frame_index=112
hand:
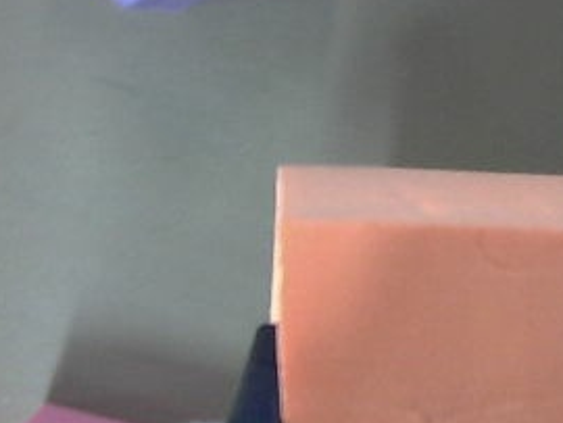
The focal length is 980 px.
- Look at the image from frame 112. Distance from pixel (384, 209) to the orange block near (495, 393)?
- 0.028 metres
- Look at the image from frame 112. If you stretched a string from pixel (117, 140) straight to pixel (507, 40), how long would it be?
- 0.123 metres
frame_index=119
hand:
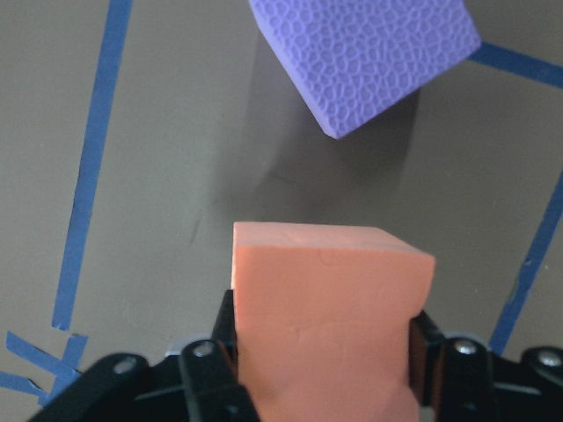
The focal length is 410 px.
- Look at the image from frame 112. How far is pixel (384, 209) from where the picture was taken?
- 0.133 metres
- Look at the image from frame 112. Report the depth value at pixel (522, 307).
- 0.124 metres
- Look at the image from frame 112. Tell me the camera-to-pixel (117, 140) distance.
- 0.306 metres
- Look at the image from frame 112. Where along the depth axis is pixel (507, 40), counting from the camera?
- 0.287 metres
